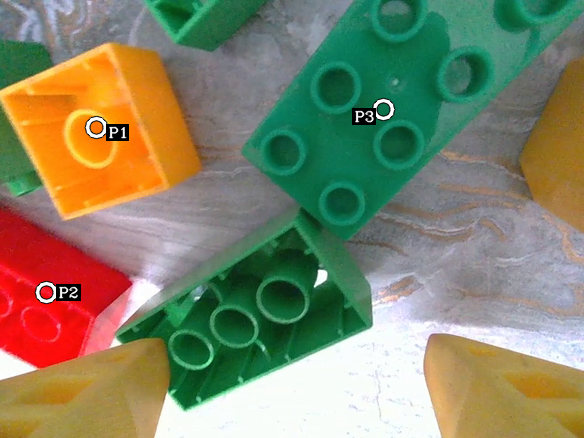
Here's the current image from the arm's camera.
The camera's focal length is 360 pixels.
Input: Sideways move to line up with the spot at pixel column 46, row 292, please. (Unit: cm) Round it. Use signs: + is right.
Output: -7
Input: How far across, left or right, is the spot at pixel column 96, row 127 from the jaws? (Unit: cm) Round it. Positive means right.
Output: -5
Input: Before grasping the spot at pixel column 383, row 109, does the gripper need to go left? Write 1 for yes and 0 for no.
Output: 0
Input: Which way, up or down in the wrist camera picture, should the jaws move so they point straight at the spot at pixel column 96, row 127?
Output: up
